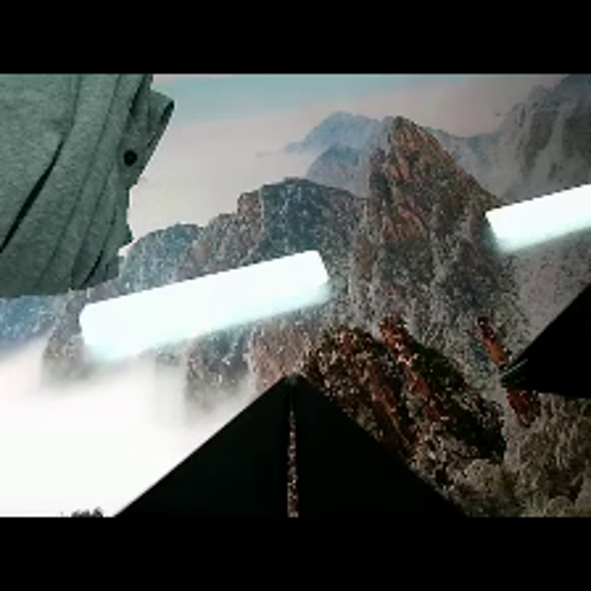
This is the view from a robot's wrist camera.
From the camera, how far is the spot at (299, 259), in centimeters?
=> 60.5
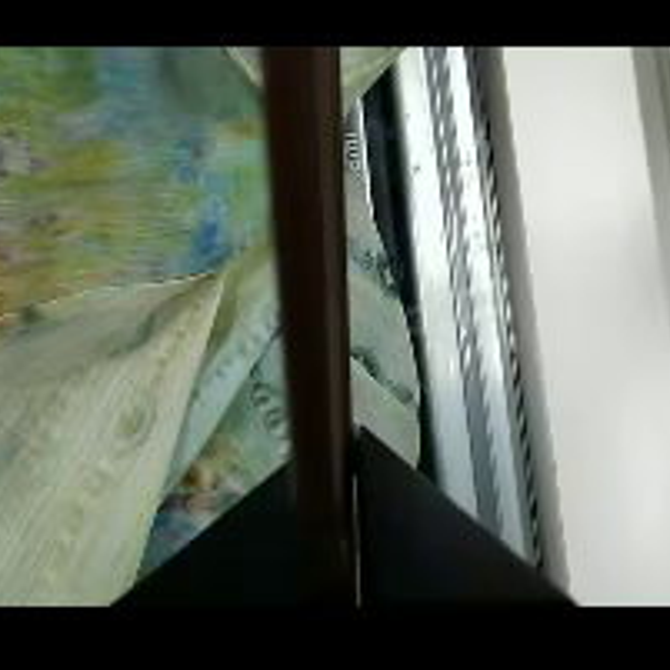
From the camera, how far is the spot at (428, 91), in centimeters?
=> 30.1
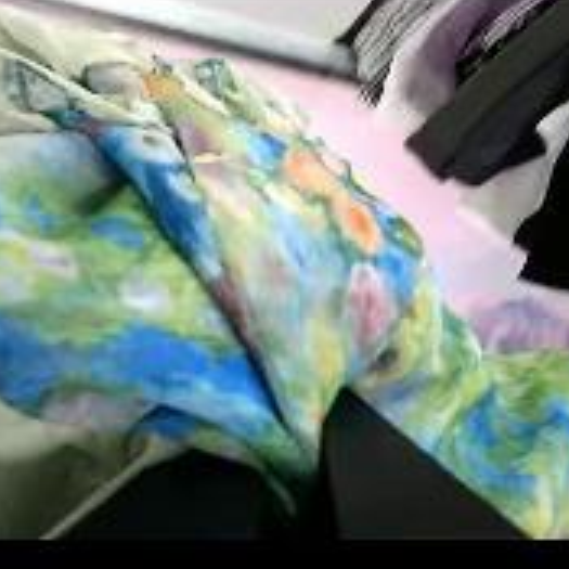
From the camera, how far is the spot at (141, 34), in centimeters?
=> 99.7
